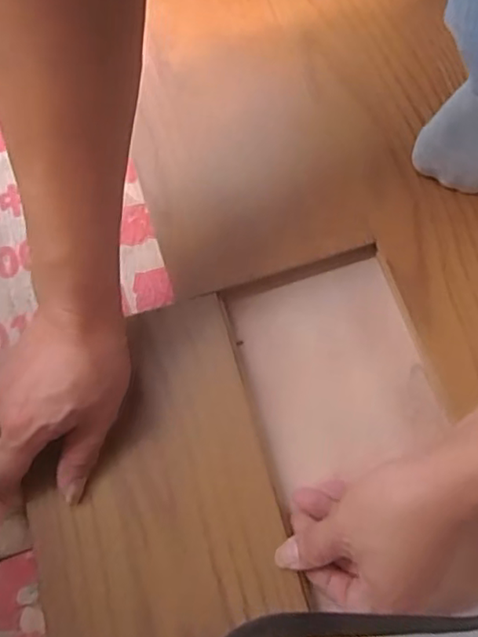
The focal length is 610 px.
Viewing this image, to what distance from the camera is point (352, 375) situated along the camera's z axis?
0.473 meters

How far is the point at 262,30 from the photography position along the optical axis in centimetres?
55.6

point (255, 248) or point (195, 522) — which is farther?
point (255, 248)

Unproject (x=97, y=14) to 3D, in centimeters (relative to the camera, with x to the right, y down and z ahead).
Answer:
(-7.6, -16.3, 32.3)

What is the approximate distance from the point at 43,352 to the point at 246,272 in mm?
165

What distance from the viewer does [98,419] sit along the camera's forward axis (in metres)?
0.401

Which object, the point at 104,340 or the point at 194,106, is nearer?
the point at 104,340

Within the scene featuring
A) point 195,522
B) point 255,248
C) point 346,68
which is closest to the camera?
point 195,522

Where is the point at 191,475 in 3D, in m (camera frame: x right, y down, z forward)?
(-0.033, 0.109, 0.433)

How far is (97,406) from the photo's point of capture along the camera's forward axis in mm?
396

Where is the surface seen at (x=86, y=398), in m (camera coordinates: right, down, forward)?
(-0.096, 0.050, 0.391)

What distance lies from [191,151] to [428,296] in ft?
0.752

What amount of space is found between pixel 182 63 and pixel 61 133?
242mm

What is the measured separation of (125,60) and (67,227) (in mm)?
104

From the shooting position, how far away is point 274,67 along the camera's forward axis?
545 mm

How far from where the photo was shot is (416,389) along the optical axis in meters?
0.465

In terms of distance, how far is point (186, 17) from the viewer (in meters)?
0.553

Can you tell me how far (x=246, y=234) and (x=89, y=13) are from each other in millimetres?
210

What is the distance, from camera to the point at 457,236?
0.487m

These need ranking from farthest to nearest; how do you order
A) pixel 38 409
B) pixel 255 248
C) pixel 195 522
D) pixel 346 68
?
pixel 346 68 → pixel 255 248 → pixel 195 522 → pixel 38 409

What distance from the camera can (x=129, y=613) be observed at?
0.408m

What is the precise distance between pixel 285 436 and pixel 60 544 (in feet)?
0.562

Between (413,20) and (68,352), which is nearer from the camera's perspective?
(68,352)
